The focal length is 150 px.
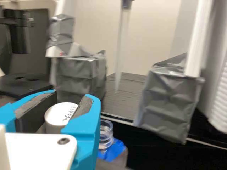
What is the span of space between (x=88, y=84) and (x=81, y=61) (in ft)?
0.168

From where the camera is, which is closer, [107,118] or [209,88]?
[209,88]

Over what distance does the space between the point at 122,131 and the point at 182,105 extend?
149mm

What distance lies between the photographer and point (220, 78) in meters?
0.239

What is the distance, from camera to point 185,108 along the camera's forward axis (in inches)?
9.97

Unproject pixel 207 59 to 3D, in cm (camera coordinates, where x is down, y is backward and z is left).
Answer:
(-4.8, -29.0, -17.4)

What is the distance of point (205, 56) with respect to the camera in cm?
30.0

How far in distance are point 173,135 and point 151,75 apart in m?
0.113

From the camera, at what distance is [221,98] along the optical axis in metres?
0.231

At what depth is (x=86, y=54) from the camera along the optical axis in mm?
382

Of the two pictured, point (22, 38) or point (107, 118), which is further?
point (22, 38)

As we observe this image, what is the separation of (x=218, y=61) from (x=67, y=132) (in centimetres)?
26.8

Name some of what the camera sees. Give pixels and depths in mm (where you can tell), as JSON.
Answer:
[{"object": "bottle", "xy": [106, 136], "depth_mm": 238}, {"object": "small white cap", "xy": [60, 114]}]

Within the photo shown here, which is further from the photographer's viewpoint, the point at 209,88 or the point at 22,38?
the point at 22,38

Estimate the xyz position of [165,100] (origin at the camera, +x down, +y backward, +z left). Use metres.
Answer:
(0.026, -0.262, -0.088)

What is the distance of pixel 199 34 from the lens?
9.01 inches

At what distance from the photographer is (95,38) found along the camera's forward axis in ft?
2.839

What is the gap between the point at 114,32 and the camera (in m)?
0.818
